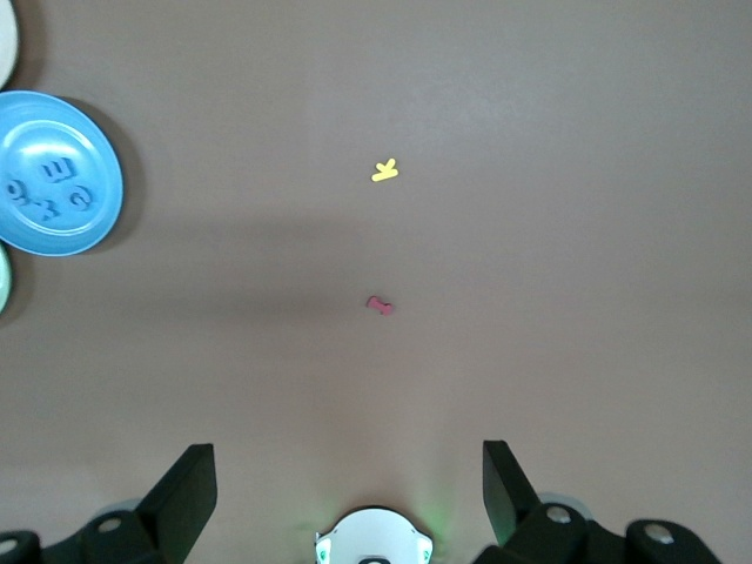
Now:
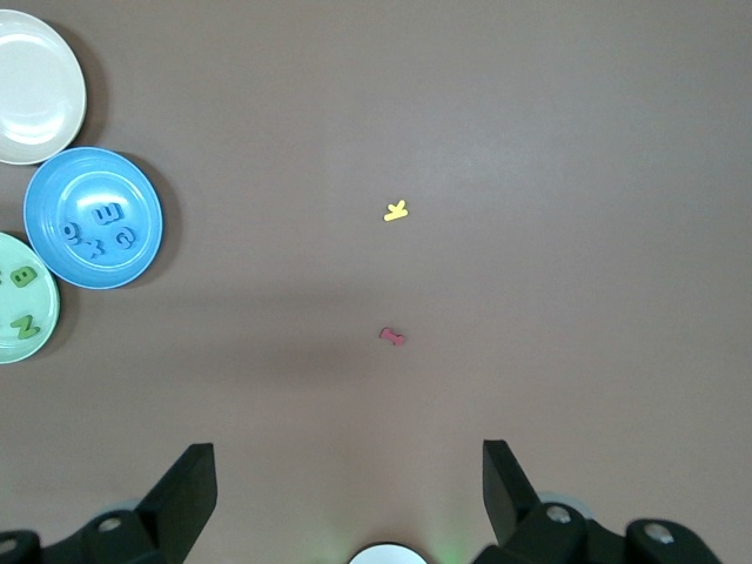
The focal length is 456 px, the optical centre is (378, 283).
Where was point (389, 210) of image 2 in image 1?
[377, 170]
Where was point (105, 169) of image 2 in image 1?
[49, 118]
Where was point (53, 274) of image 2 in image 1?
[1, 240]
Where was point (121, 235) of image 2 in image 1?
[75, 195]
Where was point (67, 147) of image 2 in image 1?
[1, 90]
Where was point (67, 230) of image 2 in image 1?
[11, 189]
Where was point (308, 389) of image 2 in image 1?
[291, 360]
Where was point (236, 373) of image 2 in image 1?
[214, 343]
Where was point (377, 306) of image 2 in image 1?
[364, 273]
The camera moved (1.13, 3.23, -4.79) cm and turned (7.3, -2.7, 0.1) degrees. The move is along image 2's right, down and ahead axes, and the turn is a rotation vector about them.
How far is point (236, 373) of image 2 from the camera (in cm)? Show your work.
In image 1: (214, 343)
Lens distortion: small
Corrected for the turn = (214, 343) rotated by (-7.3, 2.7, -0.1) degrees = (234, 402)
Shift in y = 402 - 373 = 29 px
Pixels from centre = 402 - 283 = 119 px
Depth = (focal length * move down - pixels from centre * move ahead) / shift = (456 * 3.23 - 119 * (-4.79)) / 29 = (1472.88 - (-570.01)) / 29 = 2042.89 / 29 = 70.4 cm
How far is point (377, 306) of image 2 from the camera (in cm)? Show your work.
In image 1: (364, 273)
Lens distortion: small
Corrected for the turn = (364, 273) rotated by (-7.3, 2.7, -0.1) degrees = (386, 331)
Shift in y = 331 - 306 = 25 px
Pixels from centre = 331 - 283 = 48 px
Depth = (focal length * move down - pixels from centre * move ahead) / shift = (456 * 3.23 - 48 * (-4.79)) / 25 = (1472.88 - (-229.92)) / 25 = 1702.8 / 25 = 68.1 cm
